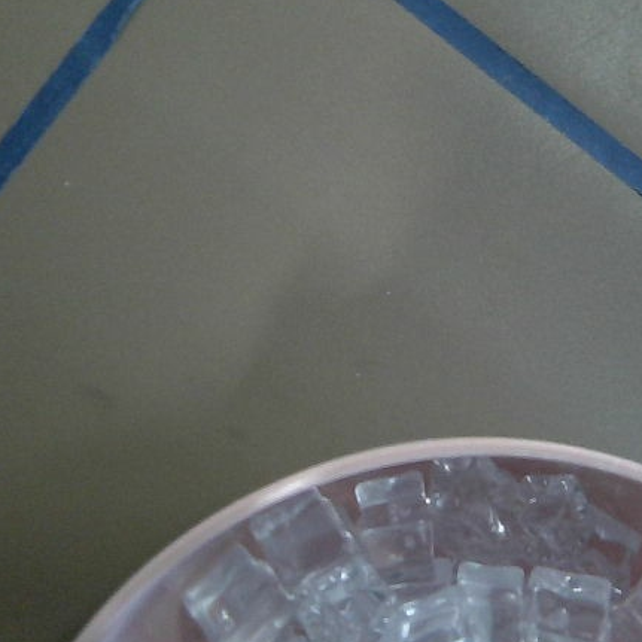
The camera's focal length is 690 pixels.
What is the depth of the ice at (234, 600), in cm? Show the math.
Real size ≈ 2.7 cm
Edges: (206, 573), (274, 640)
Size in pixels = √((274 - 206)² + (640 - 573)²) = 95 px
Depth = focal length × real size / size in pixels = 690 × 2.7 / 95 = 19.6 cm
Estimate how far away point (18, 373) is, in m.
0.23
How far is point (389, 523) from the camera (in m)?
0.19
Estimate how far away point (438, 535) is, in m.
0.19
